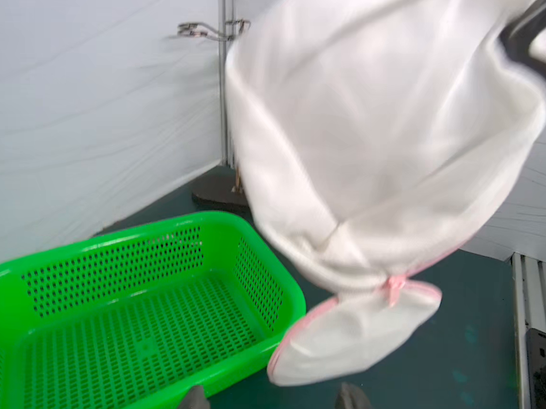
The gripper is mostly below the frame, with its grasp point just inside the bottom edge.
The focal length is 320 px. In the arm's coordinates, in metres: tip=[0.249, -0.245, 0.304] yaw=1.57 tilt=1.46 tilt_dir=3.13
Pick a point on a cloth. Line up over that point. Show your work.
Cloth: at (386, 114)
Spot straight below the gripper: below the picture
Offset right in the picture ≈ 0.047 m
Offset up in the picture ≈ 0.092 m
Picture right, in the arm's axes = (cos(yaw), sin(yaw)) = (cos(1.57), sin(1.57)) = (0.001, 1.000)
Picture up, in the arm's axes = (-sin(yaw), cos(yaw)) = (-1.000, 0.001)
Move = offset right × picture right + offset up × picture up = 0.047 × (0.001, 1.000) + 0.092 × (-1.000, 0.001) = (-0.092, 0.047) m
New position = tip + move = (0.249, -0.245) + (-0.092, 0.047) = (0.157, -0.198) m
Distance to move = √((-0.092)² + 0.047²) = 0.103 m
Lined up to begin with (within 0.02 m)? 0.103 ≥ 0.02, so no
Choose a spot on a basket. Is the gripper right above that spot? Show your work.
Basket: at (74, 342)
Spot straight below the gripper: below the picture
Offset right in the picture ≈ -0.251 m
Offset up in the picture ≈ 0.224 m
Picture right, in the arm's axes = (cos(yaw), sin(yaw)) = (cos(1.57), sin(1.57)) = (0.001, 1.000)
Picture up, in the arm's axes = (-sin(yaw), cos(yaw)) = (-1.000, 0.001)
Move = offset right × picture right + offset up × picture up = -0.251 × (0.001, 1.000) + 0.224 × (-1.000, 0.001) = (-0.224, -0.251) m
New position = tip + move = (0.249, -0.245) + (-0.224, -0.251) = (0.025, -0.496) m
Distance to move = √((-0.224)² + (-0.251)²) = 0.336 m
Lined up (within 0.02 m)? 0.336 ≥ 0.02, so no
